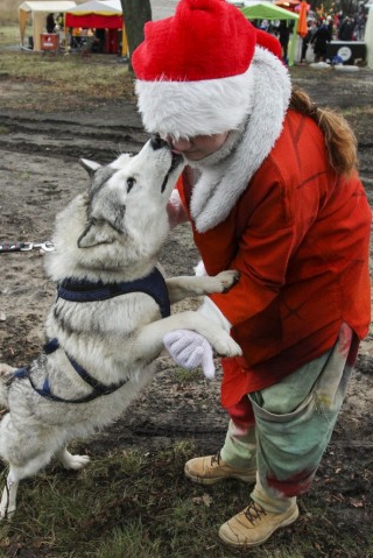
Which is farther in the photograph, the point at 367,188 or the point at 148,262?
the point at 367,188

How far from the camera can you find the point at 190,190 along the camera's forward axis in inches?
92.7

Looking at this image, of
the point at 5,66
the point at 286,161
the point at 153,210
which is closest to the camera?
the point at 286,161

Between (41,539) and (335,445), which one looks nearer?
(41,539)

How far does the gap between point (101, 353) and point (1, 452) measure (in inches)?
34.8

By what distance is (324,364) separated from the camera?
2.29m

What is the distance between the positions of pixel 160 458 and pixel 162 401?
0.54 m

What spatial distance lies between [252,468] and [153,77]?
2.19 m

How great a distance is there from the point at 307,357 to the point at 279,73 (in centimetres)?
111

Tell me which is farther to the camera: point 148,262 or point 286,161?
point 148,262

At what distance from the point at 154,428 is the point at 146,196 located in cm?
176

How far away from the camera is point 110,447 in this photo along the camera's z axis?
11.1 feet

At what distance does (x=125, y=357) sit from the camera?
2431 millimetres

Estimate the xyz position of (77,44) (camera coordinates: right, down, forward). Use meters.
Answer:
(-5.68, -12.18, 28.57)

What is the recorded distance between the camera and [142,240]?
2.43 metres

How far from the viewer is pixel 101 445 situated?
11.2ft

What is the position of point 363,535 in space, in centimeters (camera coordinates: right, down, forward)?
(91, 132, 277)

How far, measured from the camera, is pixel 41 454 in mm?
2764

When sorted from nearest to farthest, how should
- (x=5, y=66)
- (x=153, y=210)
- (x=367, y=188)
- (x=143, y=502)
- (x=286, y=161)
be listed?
(x=286, y=161)
(x=153, y=210)
(x=143, y=502)
(x=367, y=188)
(x=5, y=66)

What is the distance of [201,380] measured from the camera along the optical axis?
3921 mm

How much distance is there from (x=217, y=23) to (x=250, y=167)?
466mm

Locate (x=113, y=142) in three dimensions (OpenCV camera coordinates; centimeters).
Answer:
(-136, -253, 1015)

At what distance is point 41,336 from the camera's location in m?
4.42
